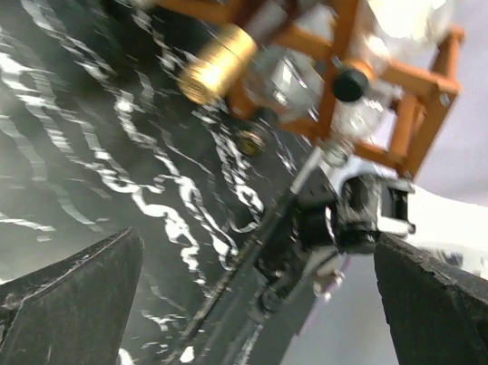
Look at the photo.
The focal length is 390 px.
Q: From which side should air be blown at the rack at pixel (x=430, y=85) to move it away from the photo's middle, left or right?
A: left
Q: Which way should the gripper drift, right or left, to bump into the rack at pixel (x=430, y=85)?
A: right
